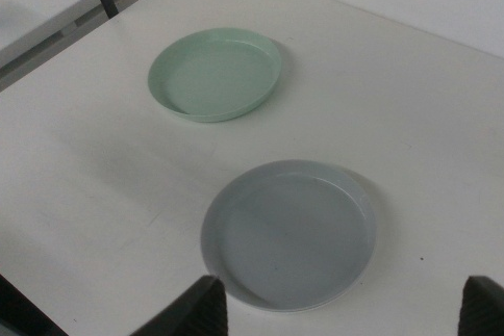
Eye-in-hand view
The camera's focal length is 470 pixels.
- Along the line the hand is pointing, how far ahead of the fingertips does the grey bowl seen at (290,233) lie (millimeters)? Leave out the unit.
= 354
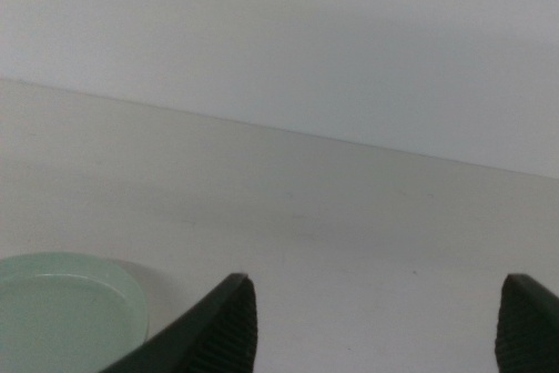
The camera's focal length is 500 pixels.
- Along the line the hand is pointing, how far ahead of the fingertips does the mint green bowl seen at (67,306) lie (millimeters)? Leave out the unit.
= 243
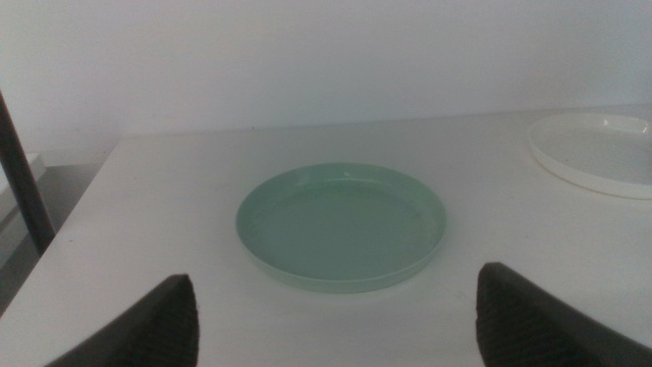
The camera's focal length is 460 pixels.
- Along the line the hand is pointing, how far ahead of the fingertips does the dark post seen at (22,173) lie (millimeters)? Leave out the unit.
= 274
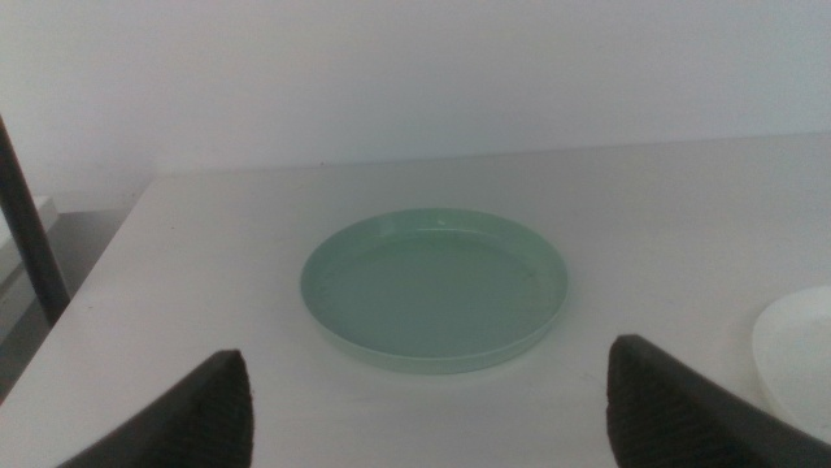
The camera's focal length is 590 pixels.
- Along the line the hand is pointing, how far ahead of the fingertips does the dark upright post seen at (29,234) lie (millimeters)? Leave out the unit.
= 273
